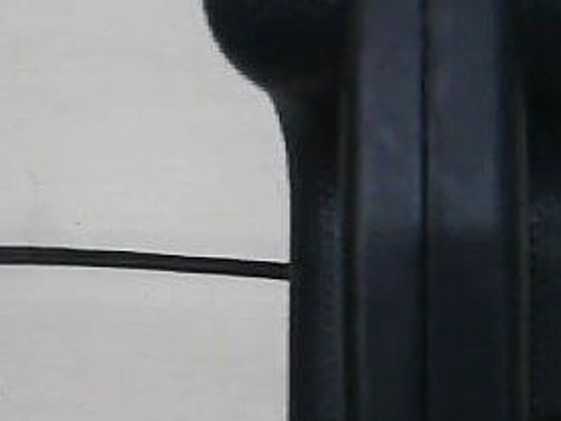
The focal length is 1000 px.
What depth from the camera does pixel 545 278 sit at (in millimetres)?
129

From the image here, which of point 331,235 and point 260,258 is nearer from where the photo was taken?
point 331,235

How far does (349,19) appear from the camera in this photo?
0.11 metres

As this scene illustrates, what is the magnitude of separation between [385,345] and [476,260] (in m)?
0.01

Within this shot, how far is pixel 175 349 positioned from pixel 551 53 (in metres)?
0.27

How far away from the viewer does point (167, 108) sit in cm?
37.2

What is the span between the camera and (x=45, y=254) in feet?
1.25

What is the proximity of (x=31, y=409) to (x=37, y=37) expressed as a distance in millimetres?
139

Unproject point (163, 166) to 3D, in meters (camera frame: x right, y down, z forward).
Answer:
(-0.042, -0.015, 0.369)

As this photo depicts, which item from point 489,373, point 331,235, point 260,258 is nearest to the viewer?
point 489,373

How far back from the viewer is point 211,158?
0.36m

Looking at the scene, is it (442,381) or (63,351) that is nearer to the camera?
(442,381)

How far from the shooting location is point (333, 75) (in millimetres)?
119

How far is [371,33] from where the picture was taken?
10.9cm

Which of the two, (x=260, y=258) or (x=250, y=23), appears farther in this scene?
(x=260, y=258)

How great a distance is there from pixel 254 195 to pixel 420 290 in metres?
0.25

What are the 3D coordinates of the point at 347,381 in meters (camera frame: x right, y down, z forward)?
(0.007, 0.019, 0.108)

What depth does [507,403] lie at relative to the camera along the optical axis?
0.10 meters

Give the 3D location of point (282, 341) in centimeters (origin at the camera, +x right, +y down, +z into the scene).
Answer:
(0.1, 4.5, 34.5)

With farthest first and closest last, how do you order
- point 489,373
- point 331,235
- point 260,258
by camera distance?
1. point 260,258
2. point 331,235
3. point 489,373

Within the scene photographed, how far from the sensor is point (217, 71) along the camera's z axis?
1.202ft

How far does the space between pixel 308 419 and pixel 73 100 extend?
0.28 metres

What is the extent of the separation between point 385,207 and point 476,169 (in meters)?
0.01
